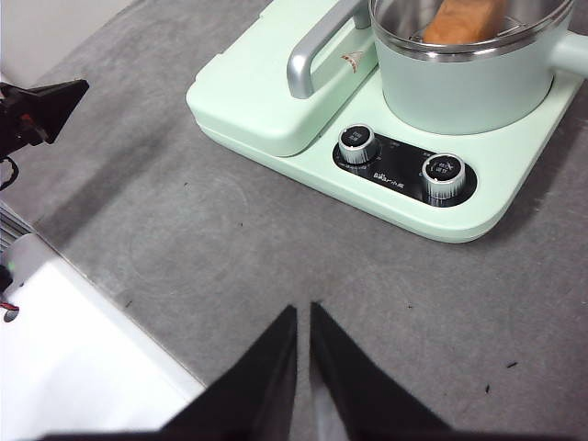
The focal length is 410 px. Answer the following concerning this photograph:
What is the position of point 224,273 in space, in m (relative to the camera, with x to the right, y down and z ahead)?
(-0.078, 0.055, 0.423)

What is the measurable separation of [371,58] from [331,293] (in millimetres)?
247

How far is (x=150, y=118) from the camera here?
603 mm

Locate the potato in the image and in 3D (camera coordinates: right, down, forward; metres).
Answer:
(464,19), at (0.129, -0.159, 0.331)

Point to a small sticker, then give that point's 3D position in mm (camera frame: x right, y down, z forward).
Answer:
(351, 61), at (50, -159, 417)

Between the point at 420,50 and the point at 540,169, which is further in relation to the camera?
the point at 540,169

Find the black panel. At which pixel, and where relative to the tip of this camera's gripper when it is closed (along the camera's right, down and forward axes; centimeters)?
[400,165], offset (8.6, -7.7, 24.3)

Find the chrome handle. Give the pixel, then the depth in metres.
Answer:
[312,50], 0.380 metres

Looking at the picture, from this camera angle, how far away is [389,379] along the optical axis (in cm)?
8.1

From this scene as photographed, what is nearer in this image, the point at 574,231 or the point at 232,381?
the point at 232,381

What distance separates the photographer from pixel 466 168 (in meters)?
0.347

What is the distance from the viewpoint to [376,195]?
1.183 feet

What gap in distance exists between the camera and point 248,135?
420mm

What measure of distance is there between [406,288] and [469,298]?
51mm

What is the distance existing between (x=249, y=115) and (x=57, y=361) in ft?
1.028

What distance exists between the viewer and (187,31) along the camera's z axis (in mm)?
710

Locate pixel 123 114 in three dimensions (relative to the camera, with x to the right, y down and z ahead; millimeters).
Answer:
(-267, -158, 625)

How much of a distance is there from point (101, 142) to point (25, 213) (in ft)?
0.453

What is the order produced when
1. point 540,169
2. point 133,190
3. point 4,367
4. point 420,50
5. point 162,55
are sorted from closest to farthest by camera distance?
point 420,50 → point 540,169 → point 4,367 → point 133,190 → point 162,55

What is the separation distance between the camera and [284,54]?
17.66 inches

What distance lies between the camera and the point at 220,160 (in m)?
0.516
